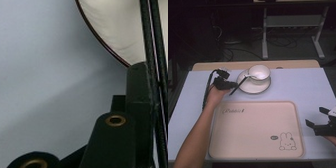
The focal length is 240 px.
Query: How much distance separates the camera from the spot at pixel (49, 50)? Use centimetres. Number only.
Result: 17.2
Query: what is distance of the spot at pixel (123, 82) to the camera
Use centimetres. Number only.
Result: 15.9
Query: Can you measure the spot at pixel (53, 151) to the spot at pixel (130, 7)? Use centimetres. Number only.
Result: 11.0
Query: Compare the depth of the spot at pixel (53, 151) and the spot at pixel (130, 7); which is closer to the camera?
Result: spot at pixel (53, 151)
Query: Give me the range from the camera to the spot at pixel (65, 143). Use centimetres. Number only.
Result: 15.0
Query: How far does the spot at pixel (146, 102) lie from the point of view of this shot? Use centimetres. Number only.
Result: 6.8
